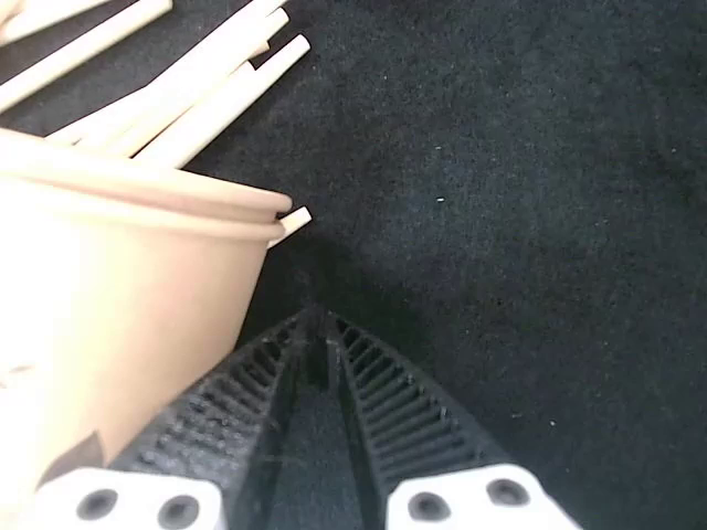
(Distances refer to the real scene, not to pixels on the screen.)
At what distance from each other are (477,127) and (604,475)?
0.101 meters

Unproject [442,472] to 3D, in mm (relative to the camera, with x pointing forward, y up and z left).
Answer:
(82, -35, -16)

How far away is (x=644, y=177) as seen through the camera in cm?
13.9

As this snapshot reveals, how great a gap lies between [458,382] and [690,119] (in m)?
0.096

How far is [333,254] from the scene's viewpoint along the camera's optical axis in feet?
0.476

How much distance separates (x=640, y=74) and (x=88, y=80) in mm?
161

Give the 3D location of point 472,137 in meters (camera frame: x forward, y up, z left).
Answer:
(0.143, 0.034, -0.036)

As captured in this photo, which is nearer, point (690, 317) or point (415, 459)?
point (415, 459)

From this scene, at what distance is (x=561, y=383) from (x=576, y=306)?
22 mm

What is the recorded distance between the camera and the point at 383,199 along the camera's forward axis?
0.145m

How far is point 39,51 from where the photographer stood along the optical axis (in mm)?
154

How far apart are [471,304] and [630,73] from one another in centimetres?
7.8

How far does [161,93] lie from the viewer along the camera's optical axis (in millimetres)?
147

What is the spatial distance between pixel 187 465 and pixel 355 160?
0.306ft

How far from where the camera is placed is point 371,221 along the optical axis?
0.475 feet

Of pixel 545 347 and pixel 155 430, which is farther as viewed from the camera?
pixel 545 347

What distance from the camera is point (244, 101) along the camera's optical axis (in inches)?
5.79

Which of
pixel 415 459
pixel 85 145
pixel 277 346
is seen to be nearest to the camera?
pixel 415 459

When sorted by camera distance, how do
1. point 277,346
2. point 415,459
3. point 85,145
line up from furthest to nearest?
point 85,145 > point 277,346 > point 415,459

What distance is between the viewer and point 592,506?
0.135 meters

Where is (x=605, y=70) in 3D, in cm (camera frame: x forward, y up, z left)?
(14.1, 5.3, -7.2)

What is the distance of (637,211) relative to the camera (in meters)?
0.138
